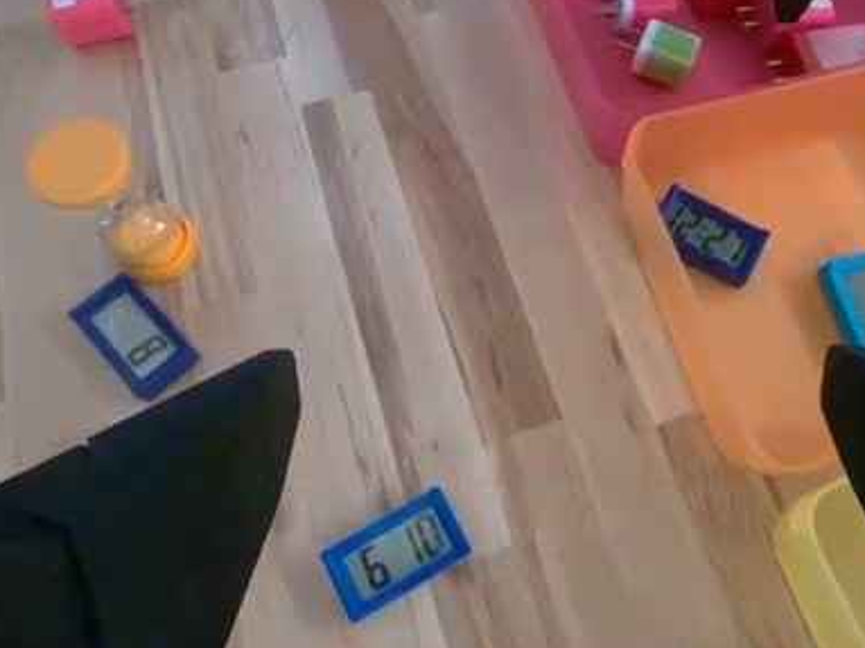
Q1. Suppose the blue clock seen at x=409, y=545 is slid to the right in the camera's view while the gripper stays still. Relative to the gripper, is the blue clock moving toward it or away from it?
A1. toward it

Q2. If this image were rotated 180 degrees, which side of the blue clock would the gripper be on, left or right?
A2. left

